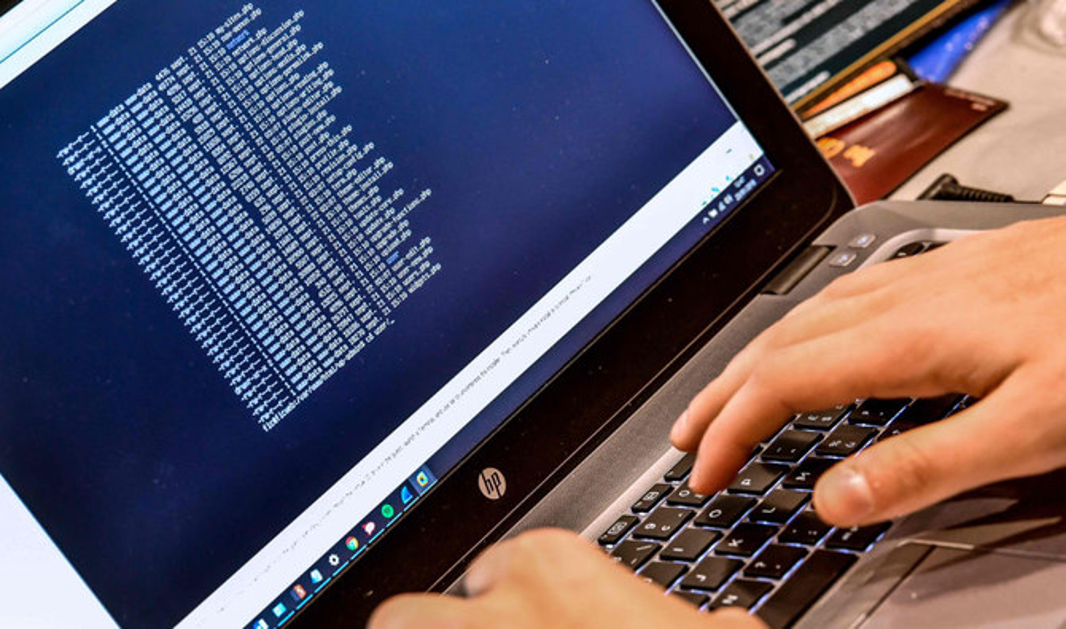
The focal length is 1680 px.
At full length, the keyboard key at <710, 574> measures close to 0.6 in.
The segment joining the cable at <961, 191> and the laptop hinge at <796, 271> has a length of 2.9 in.
